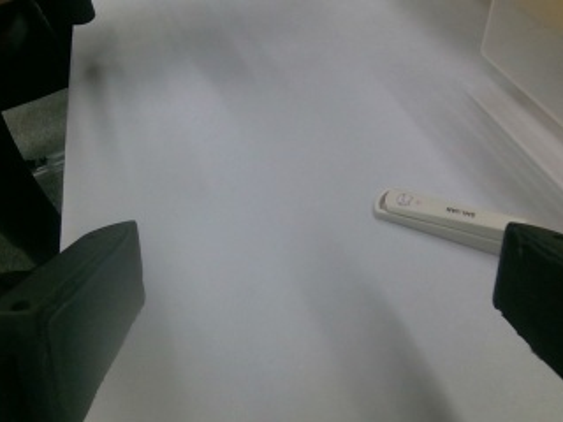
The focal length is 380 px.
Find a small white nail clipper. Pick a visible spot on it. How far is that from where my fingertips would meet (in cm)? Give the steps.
Where the fingertips would meet: at (312, 232), depth ~ 11.2 cm
Small white nail clipper: at (453, 222), depth ~ 16.6 cm
Forward = object depth - fingertip depth = 16.6 - 11.2 = 5.4 cm
Right of the fingertips ~ 6.5 cm
Down from the fingertips ~ -0.1 cm
Distance = sqrt(forward**2 + right**2 + down**2) = sqrt(5.4**2 + 6.5**2 + (-0.1)**2) = 8.5 cm
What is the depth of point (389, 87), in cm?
23.6
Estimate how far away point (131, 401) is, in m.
0.15
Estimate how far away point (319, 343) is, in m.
0.16
